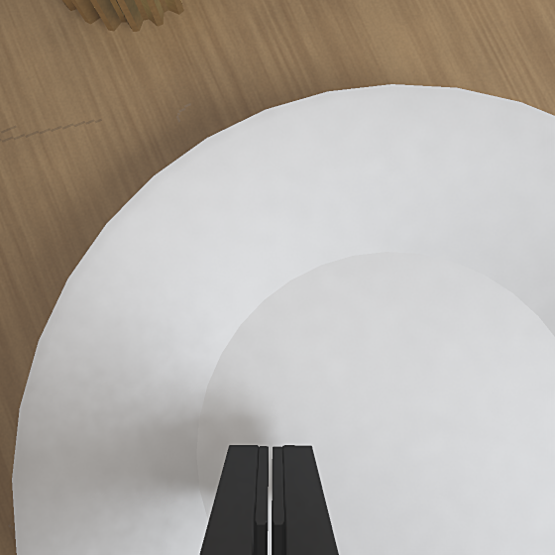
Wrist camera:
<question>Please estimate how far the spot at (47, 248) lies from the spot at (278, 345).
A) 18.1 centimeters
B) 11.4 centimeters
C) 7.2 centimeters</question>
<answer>C</answer>
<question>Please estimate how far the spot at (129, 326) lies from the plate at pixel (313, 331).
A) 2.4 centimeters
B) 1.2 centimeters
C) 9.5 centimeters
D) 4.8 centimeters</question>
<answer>D</answer>
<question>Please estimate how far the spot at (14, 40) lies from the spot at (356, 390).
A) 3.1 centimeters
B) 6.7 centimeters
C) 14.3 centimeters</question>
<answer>C</answer>
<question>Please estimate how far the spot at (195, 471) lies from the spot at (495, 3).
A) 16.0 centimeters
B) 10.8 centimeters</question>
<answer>A</answer>
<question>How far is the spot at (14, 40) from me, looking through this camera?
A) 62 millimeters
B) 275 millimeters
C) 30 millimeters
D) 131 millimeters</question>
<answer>D</answer>
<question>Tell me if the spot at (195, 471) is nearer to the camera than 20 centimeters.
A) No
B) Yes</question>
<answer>B</answer>
